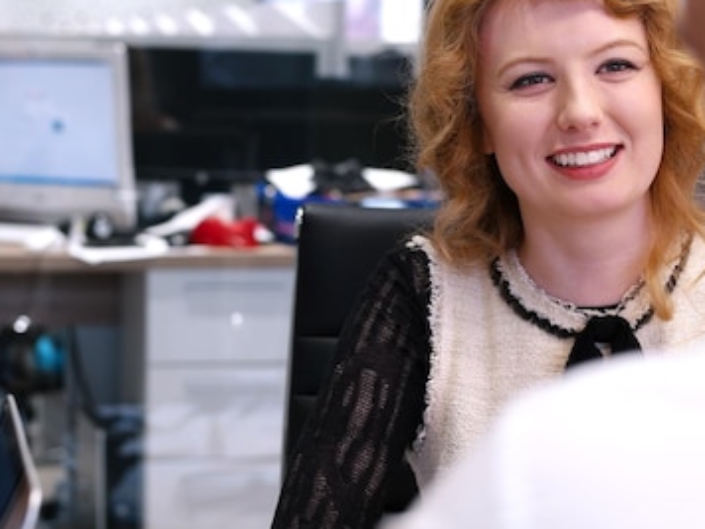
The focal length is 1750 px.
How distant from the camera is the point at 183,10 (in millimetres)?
4272

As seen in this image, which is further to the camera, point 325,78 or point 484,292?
point 325,78

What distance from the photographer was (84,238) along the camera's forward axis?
4.27 m

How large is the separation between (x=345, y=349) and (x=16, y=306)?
2.49 meters

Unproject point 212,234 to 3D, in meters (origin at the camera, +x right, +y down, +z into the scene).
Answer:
(-0.34, -0.07, 4.23)

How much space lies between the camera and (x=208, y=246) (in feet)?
13.9

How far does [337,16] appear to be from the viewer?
14.4 feet

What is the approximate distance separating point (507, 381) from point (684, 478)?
1204 mm

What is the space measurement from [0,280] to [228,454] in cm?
72

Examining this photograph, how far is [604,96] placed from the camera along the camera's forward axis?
1.81 metres

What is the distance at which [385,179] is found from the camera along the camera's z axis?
4289 mm

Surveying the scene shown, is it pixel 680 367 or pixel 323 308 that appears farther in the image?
pixel 323 308

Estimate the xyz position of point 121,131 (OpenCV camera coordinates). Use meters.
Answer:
(-0.57, -0.33, 4.28)

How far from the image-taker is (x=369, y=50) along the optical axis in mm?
4427

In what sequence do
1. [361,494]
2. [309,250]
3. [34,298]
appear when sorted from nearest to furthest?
[361,494] → [309,250] → [34,298]

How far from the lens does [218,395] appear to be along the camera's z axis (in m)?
4.34

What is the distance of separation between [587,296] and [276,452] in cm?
265

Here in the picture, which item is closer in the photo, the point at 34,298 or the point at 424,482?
the point at 424,482

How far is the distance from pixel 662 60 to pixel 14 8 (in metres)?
2.62

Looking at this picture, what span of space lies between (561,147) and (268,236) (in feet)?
8.47

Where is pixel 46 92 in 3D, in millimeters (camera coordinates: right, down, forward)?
(-751, -423, 4267)

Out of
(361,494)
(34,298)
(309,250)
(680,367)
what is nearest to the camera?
(680,367)

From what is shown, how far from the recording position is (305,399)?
2154 millimetres
